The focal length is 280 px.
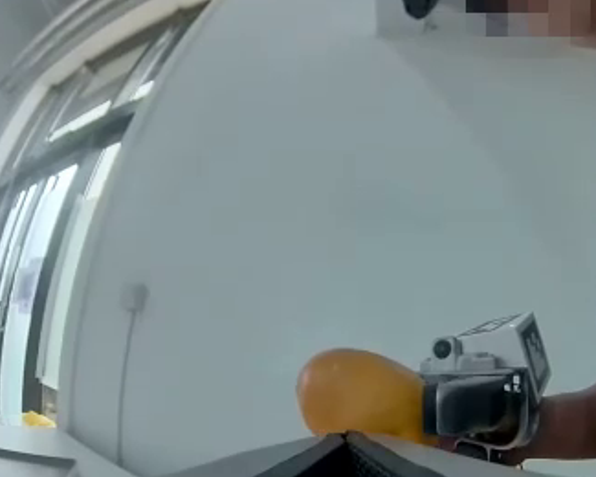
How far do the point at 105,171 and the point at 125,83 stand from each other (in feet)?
3.426

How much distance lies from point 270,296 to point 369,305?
0.845 ft

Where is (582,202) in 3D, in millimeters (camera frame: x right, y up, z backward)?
(790, 147, -563)

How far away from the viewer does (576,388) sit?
1.272 feet

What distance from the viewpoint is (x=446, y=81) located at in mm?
867

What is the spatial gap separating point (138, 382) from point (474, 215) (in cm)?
107.6

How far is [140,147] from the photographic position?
119.1 cm

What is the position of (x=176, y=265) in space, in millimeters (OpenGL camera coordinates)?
(-381, -74, -848)

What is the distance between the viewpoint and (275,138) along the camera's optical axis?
3.100ft

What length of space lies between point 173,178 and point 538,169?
1.204m

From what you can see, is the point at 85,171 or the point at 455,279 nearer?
the point at 455,279

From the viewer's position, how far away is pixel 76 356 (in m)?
0.833

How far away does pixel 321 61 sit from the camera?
108.2cm

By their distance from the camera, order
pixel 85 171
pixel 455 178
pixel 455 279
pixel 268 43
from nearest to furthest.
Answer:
pixel 455 279
pixel 455 178
pixel 268 43
pixel 85 171

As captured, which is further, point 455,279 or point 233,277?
point 233,277

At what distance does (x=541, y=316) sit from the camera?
19.21 inches

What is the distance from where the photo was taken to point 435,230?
2.151ft

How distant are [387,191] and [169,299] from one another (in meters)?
0.711

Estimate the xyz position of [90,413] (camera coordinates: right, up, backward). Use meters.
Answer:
(-0.739, -0.557, -0.726)

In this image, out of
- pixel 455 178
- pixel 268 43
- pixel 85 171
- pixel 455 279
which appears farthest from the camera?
pixel 85 171

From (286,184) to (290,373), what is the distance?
53.9cm

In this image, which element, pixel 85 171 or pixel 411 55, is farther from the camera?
pixel 85 171

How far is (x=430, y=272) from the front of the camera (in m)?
0.617
